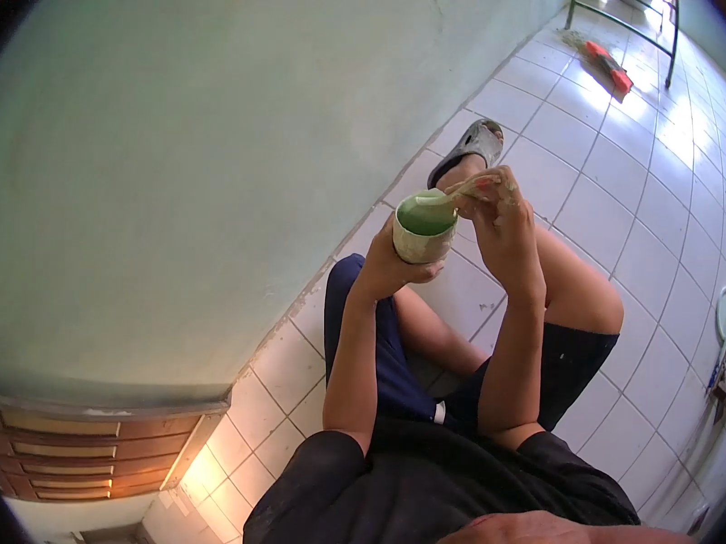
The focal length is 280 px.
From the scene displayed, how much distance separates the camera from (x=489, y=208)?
11.09 inches

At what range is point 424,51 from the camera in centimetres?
50.5

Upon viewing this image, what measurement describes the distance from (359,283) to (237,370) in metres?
0.629

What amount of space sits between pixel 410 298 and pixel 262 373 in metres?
0.528

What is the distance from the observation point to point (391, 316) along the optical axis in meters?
0.533

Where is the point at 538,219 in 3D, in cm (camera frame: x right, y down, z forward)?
(45.3, -13.6, 60.9)

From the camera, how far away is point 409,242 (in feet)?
1.181

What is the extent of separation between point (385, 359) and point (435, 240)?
0.258m

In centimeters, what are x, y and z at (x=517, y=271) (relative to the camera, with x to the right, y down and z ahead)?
(15.9, -0.1, 25.8)

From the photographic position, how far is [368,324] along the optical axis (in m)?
0.421

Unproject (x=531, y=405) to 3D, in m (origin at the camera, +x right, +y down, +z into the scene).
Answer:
(0.238, 0.188, 0.309)

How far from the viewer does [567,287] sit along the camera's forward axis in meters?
0.348

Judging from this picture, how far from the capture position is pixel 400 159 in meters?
0.717

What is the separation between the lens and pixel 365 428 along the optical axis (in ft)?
1.311

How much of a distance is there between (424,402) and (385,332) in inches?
6.13

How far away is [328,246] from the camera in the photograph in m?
0.759
